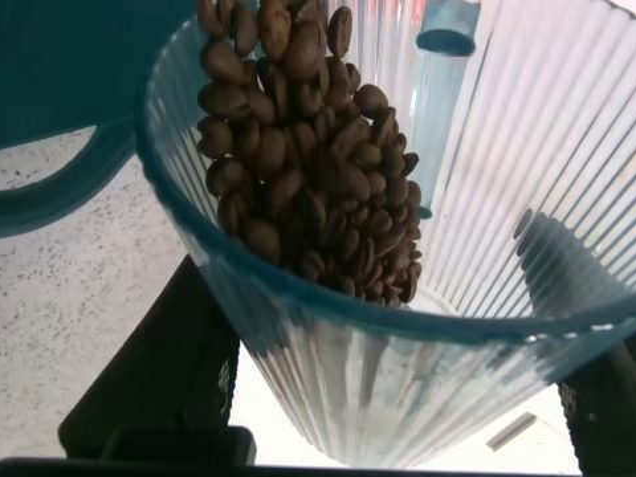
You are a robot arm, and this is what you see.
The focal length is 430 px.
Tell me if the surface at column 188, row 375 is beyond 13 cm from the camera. no
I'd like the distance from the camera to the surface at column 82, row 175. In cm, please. Estimated at 10.8 cm.
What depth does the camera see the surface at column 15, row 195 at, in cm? Depth: 9.6 cm.
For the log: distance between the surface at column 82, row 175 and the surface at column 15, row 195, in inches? Straight line: 0.6 in.
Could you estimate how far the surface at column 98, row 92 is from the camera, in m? The camera is 0.110 m from the surface at column 98, row 92.
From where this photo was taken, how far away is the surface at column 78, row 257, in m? Close to 0.262 m.
